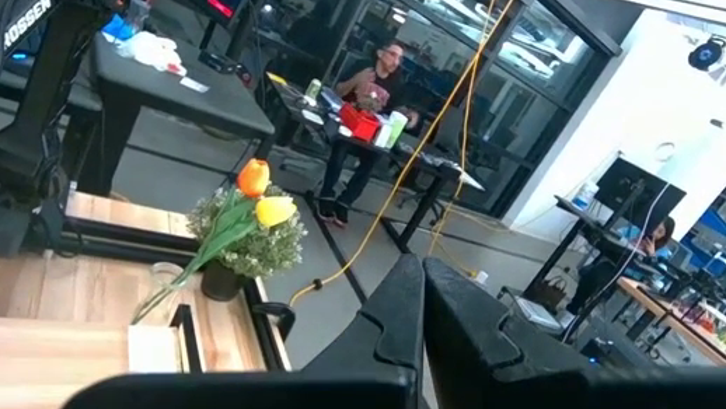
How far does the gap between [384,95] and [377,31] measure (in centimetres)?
83.5

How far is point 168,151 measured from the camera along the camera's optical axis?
3071 mm

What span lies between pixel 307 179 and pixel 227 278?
2.874 metres

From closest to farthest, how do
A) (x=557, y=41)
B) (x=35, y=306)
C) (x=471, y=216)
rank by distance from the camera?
(x=35, y=306) < (x=557, y=41) < (x=471, y=216)

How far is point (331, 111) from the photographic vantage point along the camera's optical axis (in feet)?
8.725

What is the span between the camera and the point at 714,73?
4.656 meters

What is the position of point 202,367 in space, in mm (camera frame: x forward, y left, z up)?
(464, 160, -164)

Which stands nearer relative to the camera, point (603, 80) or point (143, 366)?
point (143, 366)

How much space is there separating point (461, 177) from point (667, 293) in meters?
1.531

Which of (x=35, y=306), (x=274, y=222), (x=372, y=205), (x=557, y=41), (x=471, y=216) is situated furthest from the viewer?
(x=471, y=216)

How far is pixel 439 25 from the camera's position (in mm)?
3999

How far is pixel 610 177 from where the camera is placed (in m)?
3.243

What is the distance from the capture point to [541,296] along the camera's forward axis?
3620mm

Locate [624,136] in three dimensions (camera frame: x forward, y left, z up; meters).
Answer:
(5.116, -3.056, 0.793)

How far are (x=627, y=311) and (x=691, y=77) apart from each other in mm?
3400

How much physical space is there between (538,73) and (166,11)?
147.29 inches

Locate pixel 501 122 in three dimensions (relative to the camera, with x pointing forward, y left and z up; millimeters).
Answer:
(5047, -1568, 929)

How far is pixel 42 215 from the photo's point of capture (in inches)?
27.02

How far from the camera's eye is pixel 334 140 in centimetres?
255.3

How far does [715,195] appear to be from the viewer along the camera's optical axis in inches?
189.34

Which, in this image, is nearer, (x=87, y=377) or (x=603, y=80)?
(x=87, y=377)

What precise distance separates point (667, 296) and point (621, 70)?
124.93 inches

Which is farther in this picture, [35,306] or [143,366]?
[35,306]
